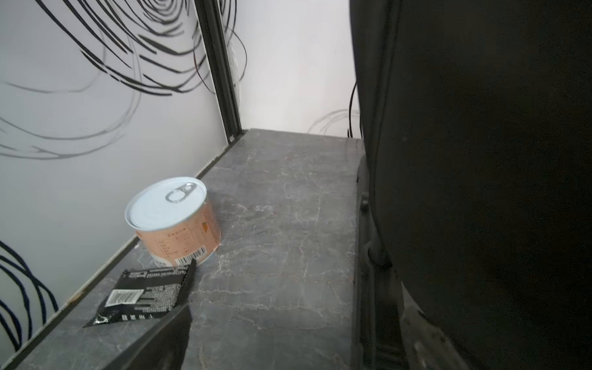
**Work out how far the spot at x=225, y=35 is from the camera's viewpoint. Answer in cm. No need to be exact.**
46 cm

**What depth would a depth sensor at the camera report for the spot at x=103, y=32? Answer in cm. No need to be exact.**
27 cm

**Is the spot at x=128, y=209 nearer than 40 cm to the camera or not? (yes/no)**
yes

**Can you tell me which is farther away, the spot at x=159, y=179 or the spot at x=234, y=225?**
the spot at x=159, y=179

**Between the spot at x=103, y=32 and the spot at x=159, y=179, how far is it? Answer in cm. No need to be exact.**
19 cm

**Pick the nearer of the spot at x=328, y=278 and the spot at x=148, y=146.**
the spot at x=328, y=278

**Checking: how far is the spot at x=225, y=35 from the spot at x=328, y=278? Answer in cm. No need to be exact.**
49 cm

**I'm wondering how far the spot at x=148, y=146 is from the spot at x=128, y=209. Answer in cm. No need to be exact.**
16 cm

